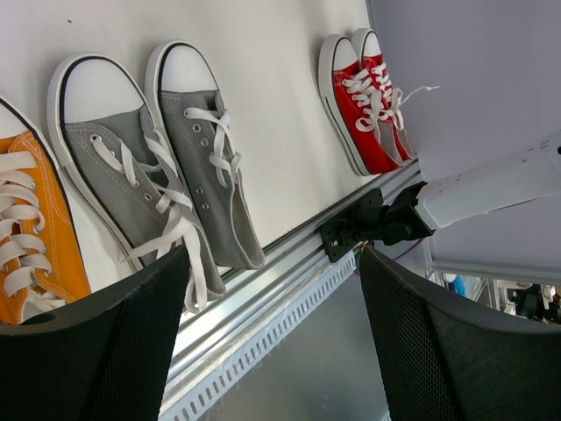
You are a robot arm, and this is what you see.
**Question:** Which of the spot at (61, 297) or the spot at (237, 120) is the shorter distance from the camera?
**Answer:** the spot at (61, 297)

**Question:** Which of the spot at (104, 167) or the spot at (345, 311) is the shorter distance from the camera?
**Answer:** the spot at (104, 167)

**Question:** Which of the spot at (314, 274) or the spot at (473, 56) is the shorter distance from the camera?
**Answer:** the spot at (314, 274)

